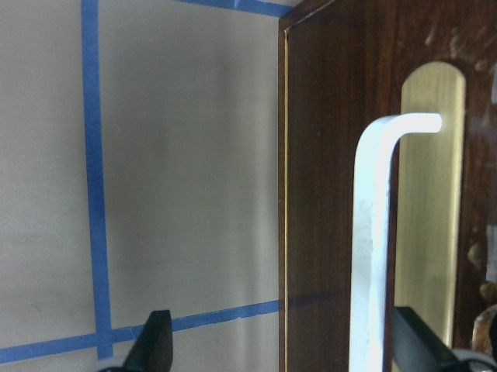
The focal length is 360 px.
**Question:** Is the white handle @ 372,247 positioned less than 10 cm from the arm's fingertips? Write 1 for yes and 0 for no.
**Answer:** 1

